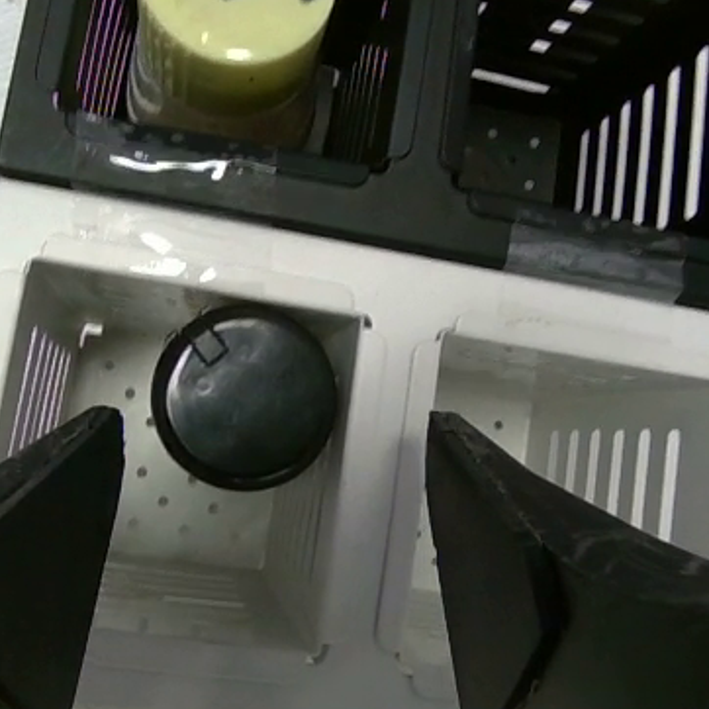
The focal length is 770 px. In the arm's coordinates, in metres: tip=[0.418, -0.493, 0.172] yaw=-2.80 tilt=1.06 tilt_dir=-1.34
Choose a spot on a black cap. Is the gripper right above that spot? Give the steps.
Black cap: pixel (245, 400)
Where the gripper would land: (259, 429)
Offset right in the image ≈ -0.003 m
Offset up in the image ≈ 0.006 m
Image right, in the arm's axes = (cos(yaw), sin(yaw)) = (cos(-2.80), sin(-2.80)) = (-0.942, -0.335)
Image up, in the arm's axes = (-sin(yaw), cos(yaw)) = (0.335, -0.942)
Move = offset right · image right + offset up · image up = -0.003 · (-0.942, -0.335) + 0.006 · (0.335, -0.942) = (0.005, -0.005) m
Target = tip + move = (0.418, -0.493) + (0.005, -0.005) = (0.423, -0.498) m
Length of the move = √(0.005² + (-0.005)²) = 0.007 m
Lined up (within 0.02 m)? 0.007 < 0.02, so yes
